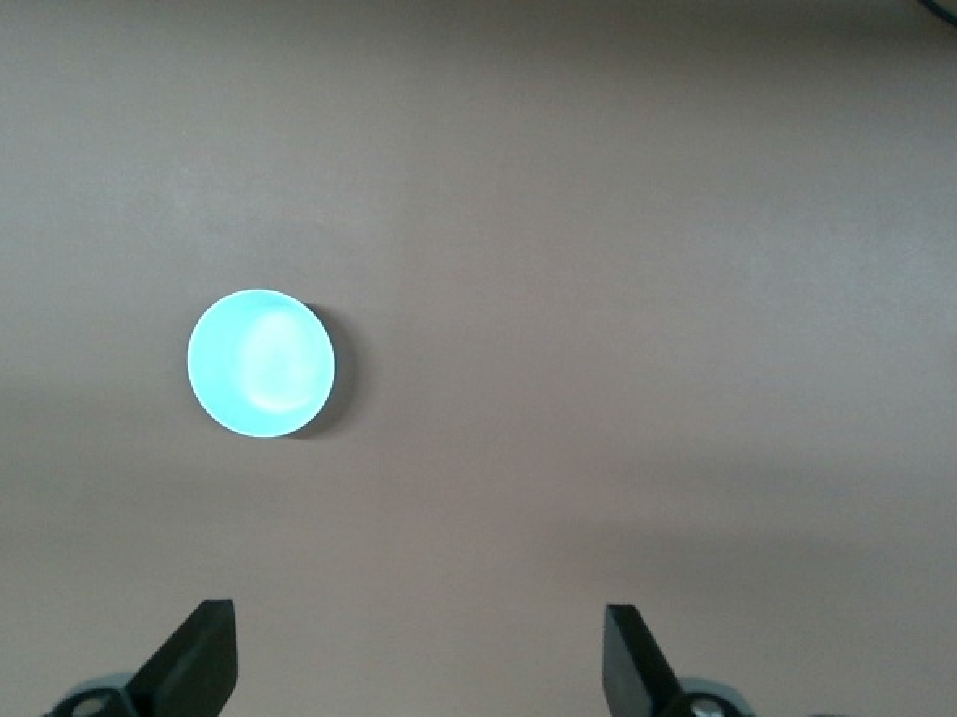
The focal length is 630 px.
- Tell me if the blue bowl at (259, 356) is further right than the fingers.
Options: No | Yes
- No
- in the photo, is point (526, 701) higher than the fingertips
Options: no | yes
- no
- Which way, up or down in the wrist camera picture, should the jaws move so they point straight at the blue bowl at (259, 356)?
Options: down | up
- up
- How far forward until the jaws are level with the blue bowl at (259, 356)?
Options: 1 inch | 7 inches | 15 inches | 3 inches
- 15 inches
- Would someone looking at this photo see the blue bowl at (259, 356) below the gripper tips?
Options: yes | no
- no
